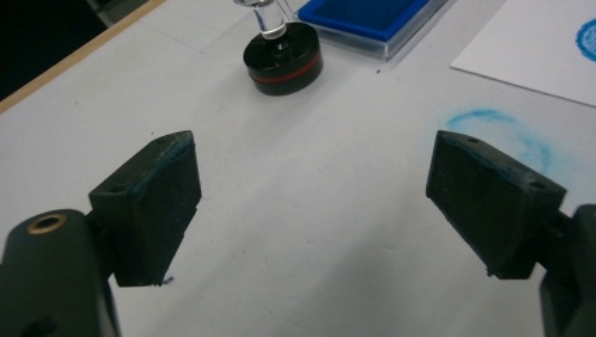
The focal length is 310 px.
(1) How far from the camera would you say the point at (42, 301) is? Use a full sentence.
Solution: Relative to the camera, the point at (42, 301) sits at a depth of 1.8 in.
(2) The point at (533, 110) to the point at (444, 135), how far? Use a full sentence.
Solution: The direct distance between the point at (533, 110) and the point at (444, 135) works out to 3.6 in.
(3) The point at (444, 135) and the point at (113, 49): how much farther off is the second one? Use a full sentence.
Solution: The distance from the camera to the point at (113, 49) exceeds that to the point at (444, 135) by 9.2 in.
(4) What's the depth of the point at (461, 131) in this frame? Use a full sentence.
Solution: Seen from the camera, the point at (461, 131) lies at a depth of 6.1 in.
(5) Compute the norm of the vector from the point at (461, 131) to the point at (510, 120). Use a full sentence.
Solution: distance from the point at (461, 131) to the point at (510, 120) is roughly 0.9 in
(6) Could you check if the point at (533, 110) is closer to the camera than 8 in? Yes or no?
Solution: Yes.
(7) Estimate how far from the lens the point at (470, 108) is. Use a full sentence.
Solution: In this image, the depth of the point at (470, 108) is roughly 6.3 in.
